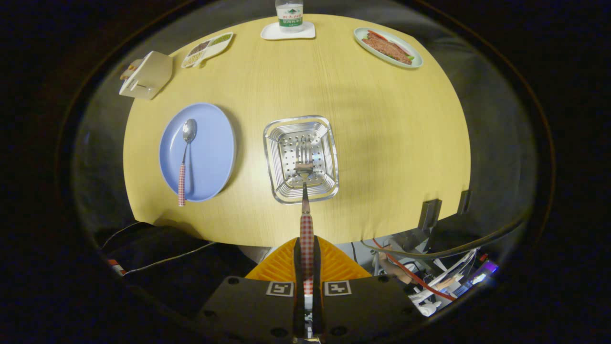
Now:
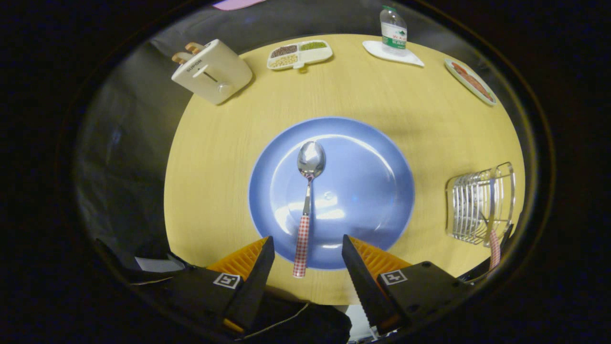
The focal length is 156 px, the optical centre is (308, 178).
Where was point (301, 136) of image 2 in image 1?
[183, 118]
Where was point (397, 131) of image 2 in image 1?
[242, 102]
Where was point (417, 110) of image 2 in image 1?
[269, 80]
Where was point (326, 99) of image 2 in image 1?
[206, 86]
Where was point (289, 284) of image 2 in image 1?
[190, 217]
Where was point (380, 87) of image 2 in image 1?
[246, 67]
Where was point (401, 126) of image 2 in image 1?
[247, 98]
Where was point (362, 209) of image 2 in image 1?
[211, 159]
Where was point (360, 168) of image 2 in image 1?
[210, 133]
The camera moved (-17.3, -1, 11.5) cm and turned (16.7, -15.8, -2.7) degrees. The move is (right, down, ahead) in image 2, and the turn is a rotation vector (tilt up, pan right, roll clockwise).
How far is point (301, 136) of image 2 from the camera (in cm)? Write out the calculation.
Same point in image 1: (183, 118)
Lens distortion: too large to triangulate
Depth ~ 20.9 cm
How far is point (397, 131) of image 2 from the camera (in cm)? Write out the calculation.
Same point in image 1: (242, 102)
Lens distortion: too large to triangulate
Depth ~ 19.3 cm
